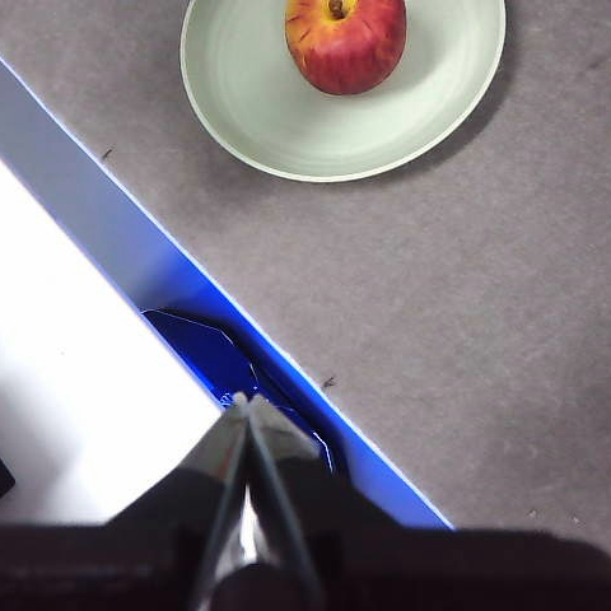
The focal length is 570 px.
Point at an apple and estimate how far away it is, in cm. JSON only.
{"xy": [345, 43], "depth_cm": 31.9}
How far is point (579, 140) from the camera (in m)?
0.341
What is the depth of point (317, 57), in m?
0.329
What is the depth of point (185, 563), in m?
0.061
